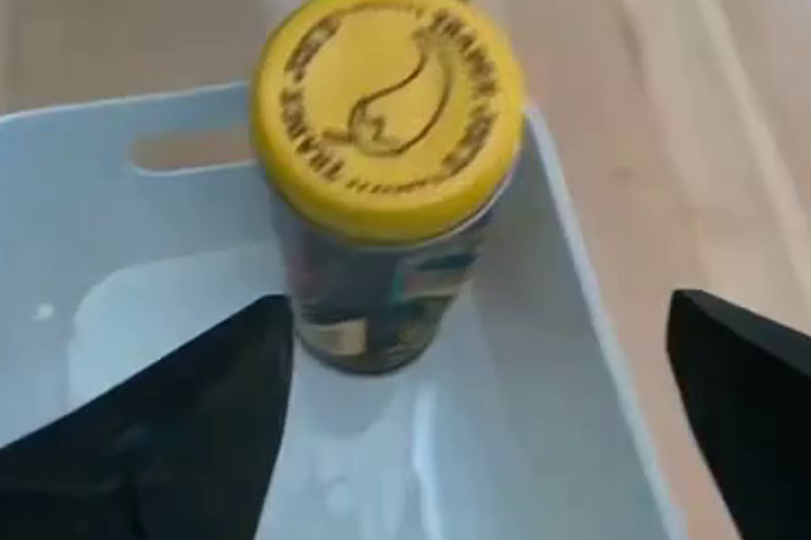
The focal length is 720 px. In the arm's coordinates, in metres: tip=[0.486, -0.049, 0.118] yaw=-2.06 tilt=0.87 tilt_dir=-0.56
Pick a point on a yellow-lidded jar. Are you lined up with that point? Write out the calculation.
Yellow-lidded jar: pixel (387, 170)
Spot straight below the gripper: (403, 455)
Offset right in the image ≈ -0.013 m
Offset up in the image ≈ 0.028 m
Image right, in the arm's axes = (cos(yaw), sin(yaw)) = (cos(-2.06), sin(-2.06)) = (-0.470, -0.883)
Image up, in the arm's axes = (-sin(yaw), cos(yaw)) = (0.883, -0.470)
Move = offset right × image right + offset up × image up = -0.013 × (-0.470, -0.883) + 0.028 × (0.883, -0.470) = (0.031, -0.002) m
Target = tip + move = (0.486, -0.049) + (0.031, -0.002) = (0.517, -0.051) m
Distance to move = √(0.031² + (-0.002)²) = 0.031 m
Lined up (within 0.02 m)? 0.031 ≥ 0.02, so no
